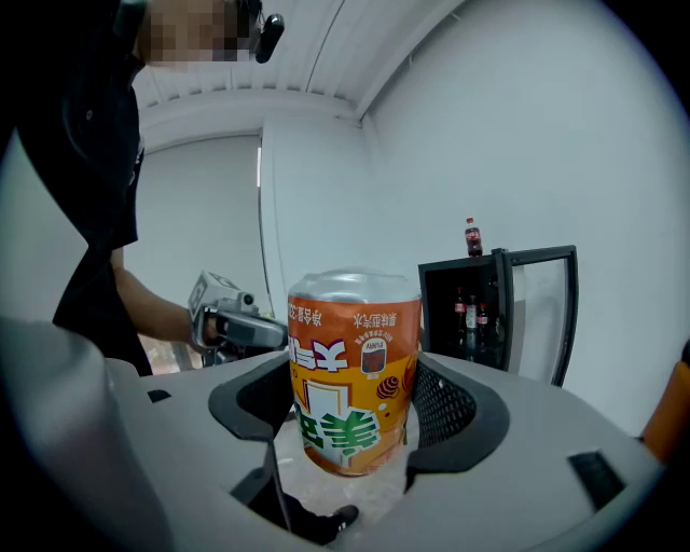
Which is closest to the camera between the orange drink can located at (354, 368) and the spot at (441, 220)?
Going with the orange drink can located at (354, 368).
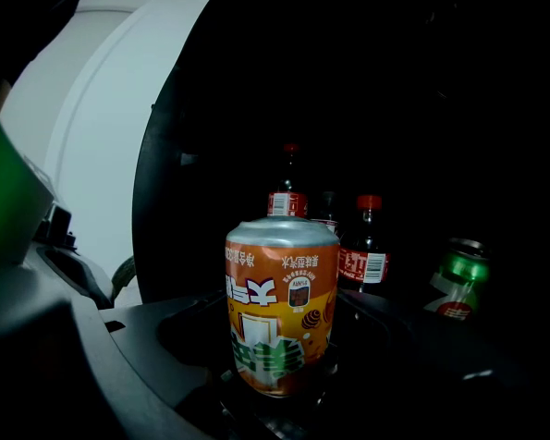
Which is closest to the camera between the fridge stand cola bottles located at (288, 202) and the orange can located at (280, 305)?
Going with the orange can.
